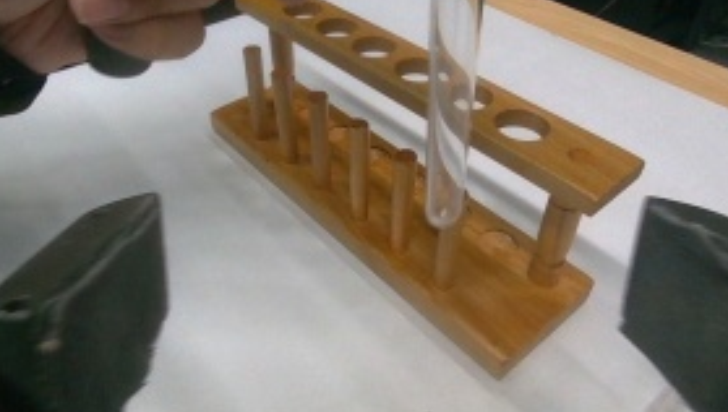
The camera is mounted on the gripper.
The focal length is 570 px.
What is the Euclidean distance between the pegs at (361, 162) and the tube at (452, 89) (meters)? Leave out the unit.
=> 0.11
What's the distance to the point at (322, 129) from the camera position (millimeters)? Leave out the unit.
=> 285
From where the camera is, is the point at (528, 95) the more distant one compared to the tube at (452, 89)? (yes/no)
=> yes
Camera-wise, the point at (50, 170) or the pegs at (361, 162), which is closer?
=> pegs at (361, 162)
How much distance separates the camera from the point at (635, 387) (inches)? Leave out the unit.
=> 10
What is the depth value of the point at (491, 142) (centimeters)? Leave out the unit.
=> 23
